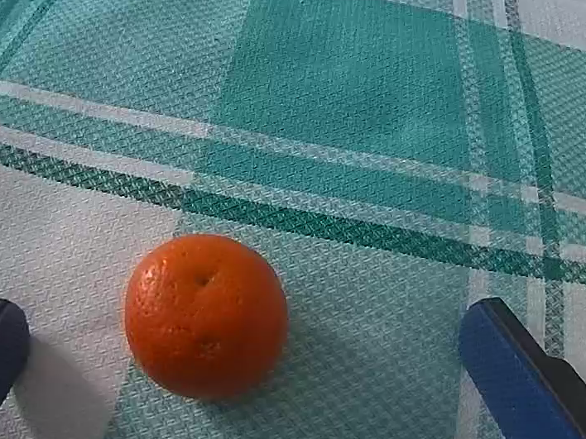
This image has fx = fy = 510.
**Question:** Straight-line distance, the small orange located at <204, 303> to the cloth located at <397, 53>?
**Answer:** 11.1 cm.

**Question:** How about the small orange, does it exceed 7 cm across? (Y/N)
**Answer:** N.

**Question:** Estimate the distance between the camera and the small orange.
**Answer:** 9.0 cm.

